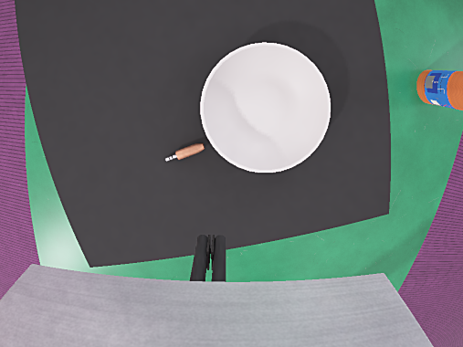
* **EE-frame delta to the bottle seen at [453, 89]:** 24.5 centimeters right / 9.3 centimeters up / 11.6 centimeters forward
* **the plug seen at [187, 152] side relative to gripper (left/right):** left
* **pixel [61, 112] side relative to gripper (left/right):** left
